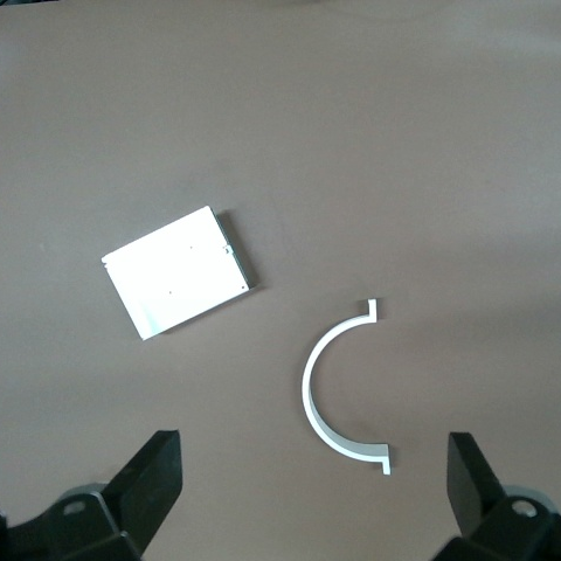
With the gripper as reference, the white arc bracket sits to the right.
